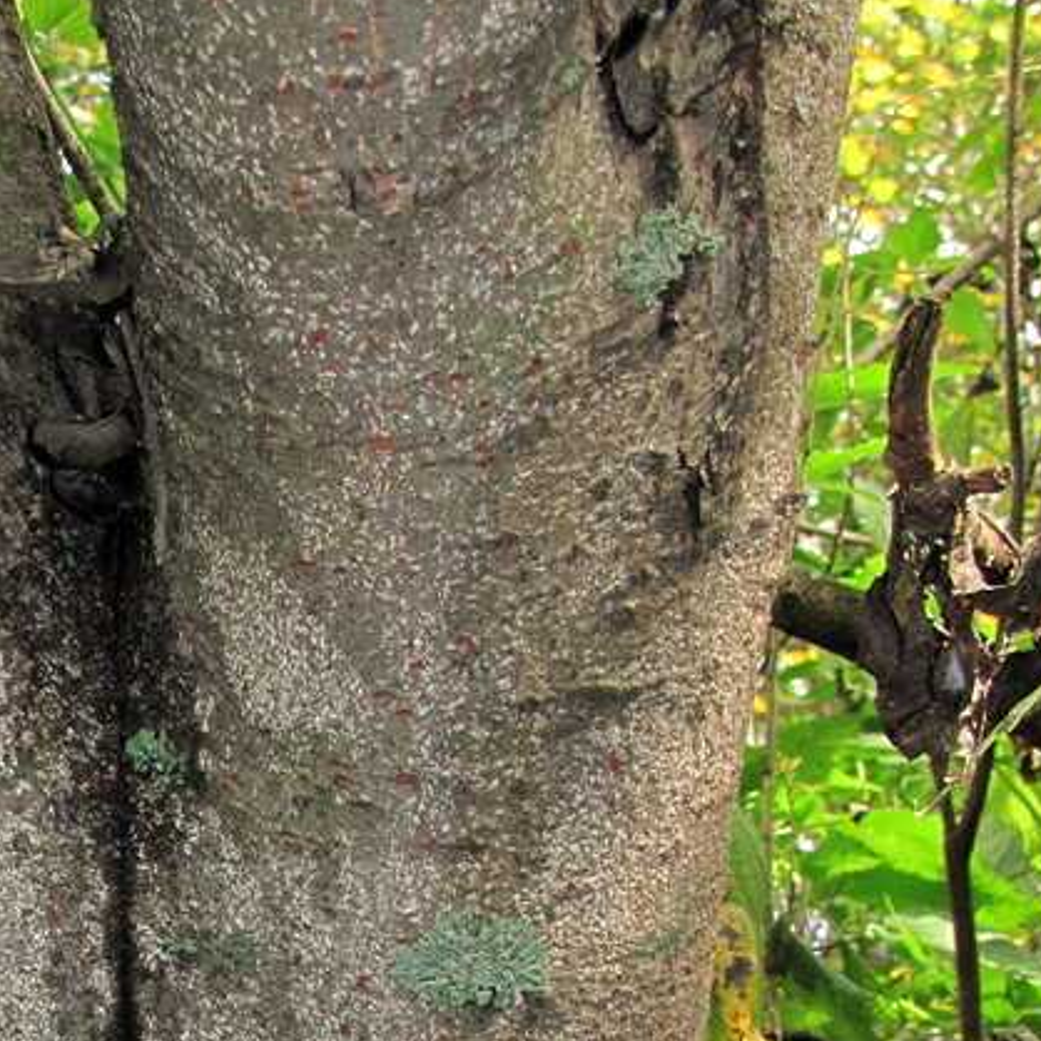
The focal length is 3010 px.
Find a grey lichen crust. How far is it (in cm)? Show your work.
Pixel: (471, 962)
Endpoints: (392, 965), (544, 960)
Span in pixels = sqrt((544 - 392)^2 + (965 - 960)^2) = 152 px
Actual span ≈ 2.7 cm
Distance from the camera = focal length * actual span / span in pixels = 3010 * 2.7 / 152 = 53.5 cm
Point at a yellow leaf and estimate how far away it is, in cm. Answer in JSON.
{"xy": [748, 1012], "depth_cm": 68.0}
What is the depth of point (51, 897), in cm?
54.2
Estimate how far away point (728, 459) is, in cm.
52.6
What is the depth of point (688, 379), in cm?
51.7
